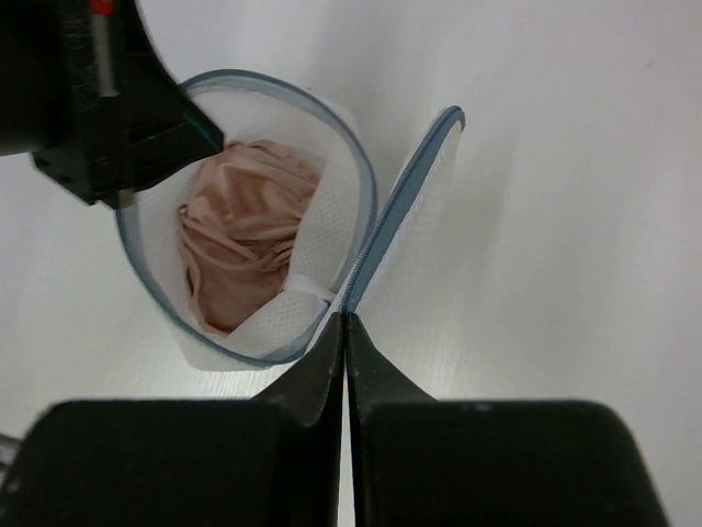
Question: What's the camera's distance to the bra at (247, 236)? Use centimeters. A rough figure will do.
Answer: The depth is 30 centimeters.

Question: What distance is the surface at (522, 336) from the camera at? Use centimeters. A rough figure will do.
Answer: Looks like 33 centimeters.

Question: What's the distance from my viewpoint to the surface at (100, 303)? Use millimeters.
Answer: It's about 360 millimeters away.

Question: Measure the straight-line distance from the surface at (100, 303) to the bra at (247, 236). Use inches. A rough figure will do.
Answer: It's about 6 inches.

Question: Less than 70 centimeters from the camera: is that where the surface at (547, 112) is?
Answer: Yes

